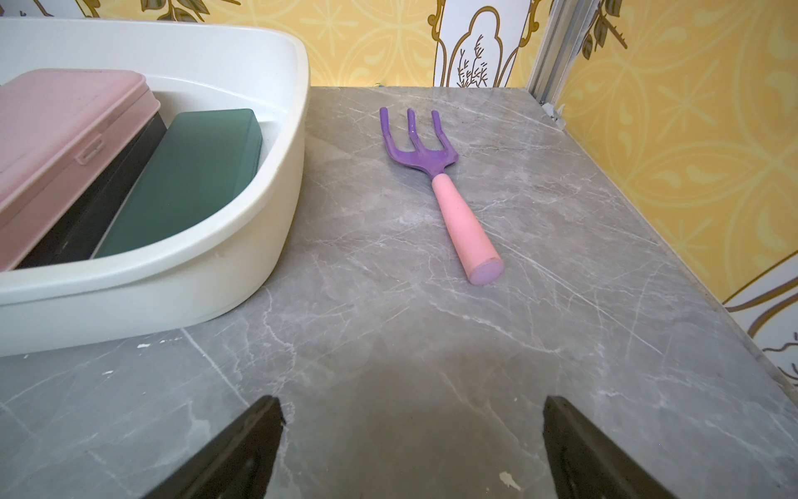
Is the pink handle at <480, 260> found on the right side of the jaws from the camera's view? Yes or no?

yes

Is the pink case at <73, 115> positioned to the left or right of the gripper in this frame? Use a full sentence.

To center on the pink case at <73, 115>, the arm must translate left.

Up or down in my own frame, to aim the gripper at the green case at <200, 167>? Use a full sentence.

In the gripper's frame, pointing straight at the green case at <200, 167> requires the gripper to move up.

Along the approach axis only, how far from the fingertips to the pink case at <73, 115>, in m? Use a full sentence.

Along where the gripper points, the separation between its tips and the pink case at <73, 115> is 0.15 metres.

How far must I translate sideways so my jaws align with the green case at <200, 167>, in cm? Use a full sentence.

The arm's lateral step to align the jaws with the green case at <200, 167> is 16 centimetres to the left.

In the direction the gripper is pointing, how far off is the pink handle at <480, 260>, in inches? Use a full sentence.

The forward distance from the fingertips along the gripper's pointing direction to the pink handle at <480, 260> is 4 inches.

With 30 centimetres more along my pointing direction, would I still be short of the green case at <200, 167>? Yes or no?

no

